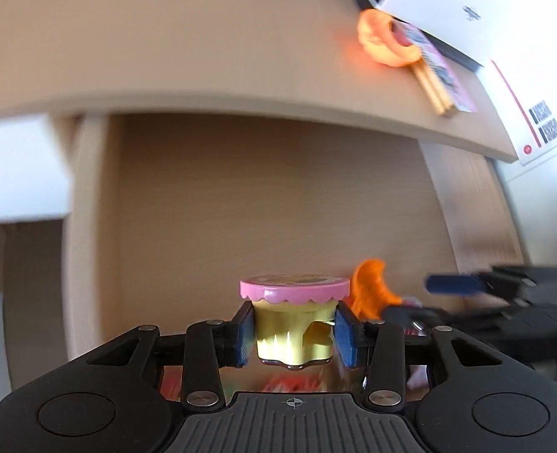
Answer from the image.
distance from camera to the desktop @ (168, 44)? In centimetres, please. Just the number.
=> 19.4
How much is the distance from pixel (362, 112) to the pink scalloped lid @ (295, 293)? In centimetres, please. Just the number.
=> 16.9
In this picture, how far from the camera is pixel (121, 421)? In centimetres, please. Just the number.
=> 4.8
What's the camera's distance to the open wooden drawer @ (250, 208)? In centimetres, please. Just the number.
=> 30.5
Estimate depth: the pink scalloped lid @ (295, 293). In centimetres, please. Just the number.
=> 12.1
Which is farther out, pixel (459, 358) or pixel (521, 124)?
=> pixel (521, 124)
